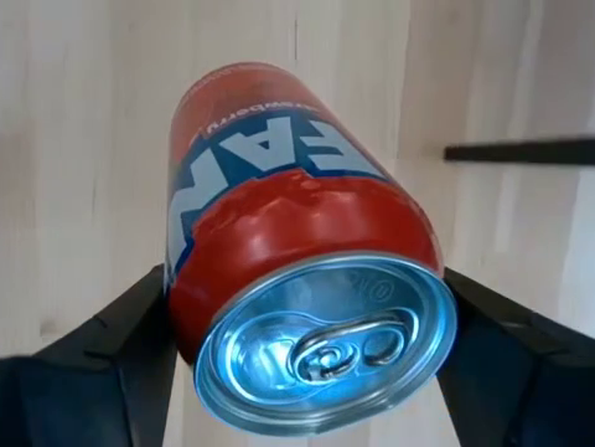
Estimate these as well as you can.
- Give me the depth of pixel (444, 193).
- 0.296 m
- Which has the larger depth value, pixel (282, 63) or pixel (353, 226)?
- pixel (282, 63)
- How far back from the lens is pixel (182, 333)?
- 0.077 m
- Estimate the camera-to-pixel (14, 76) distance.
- 0.227 m
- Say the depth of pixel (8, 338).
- 0.247 m
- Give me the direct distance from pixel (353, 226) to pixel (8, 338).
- 0.275 m
